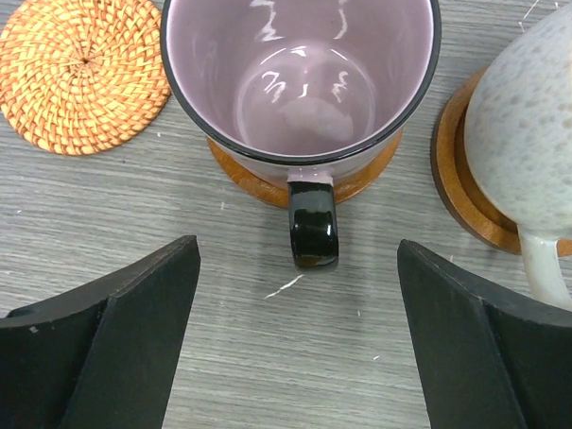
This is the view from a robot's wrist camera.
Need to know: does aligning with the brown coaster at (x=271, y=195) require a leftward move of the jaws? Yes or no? yes
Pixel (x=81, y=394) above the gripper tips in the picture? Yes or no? no
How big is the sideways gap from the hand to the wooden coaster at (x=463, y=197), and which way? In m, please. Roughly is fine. 0.09 m right
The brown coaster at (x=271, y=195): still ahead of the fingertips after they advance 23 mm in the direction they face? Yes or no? yes
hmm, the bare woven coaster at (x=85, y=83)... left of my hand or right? left
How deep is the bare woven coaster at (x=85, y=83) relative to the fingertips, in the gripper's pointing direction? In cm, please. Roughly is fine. 10 cm
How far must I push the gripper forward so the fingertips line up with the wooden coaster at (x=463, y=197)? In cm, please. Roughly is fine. 4 cm
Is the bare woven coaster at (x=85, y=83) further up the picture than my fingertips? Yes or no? yes
